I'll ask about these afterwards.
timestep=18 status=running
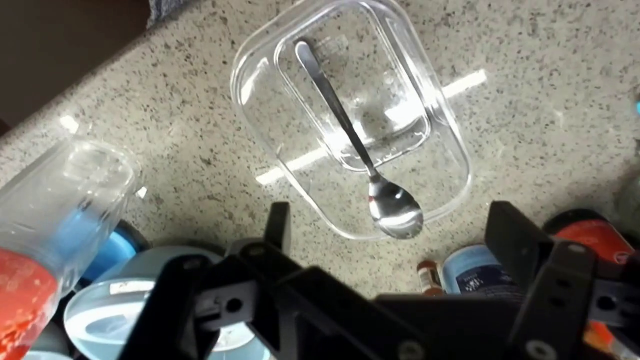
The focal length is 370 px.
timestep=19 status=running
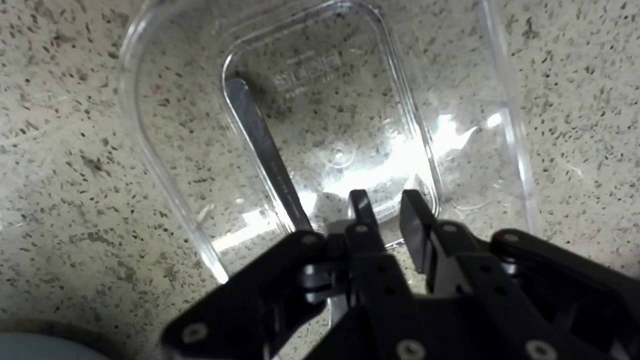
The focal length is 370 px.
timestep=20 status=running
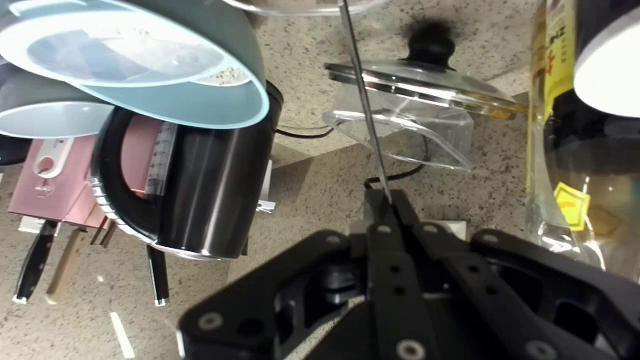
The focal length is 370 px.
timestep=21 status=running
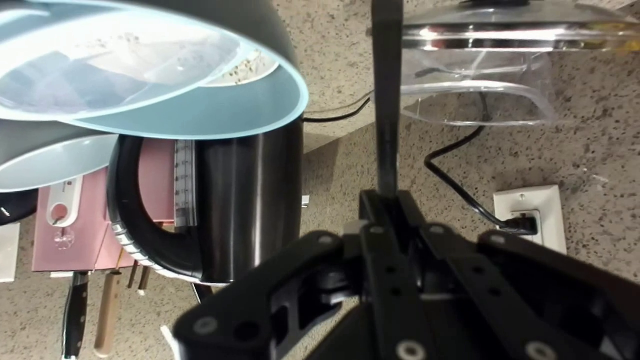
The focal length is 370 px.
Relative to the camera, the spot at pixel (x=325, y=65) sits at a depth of 421 millimetres.
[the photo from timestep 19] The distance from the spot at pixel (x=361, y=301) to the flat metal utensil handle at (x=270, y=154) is 135 millimetres.
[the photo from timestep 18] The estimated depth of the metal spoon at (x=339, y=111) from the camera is 307 millimetres.
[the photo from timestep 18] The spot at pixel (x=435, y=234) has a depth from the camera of 428 millimetres.
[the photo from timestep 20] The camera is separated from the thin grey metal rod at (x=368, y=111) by 193 millimetres.
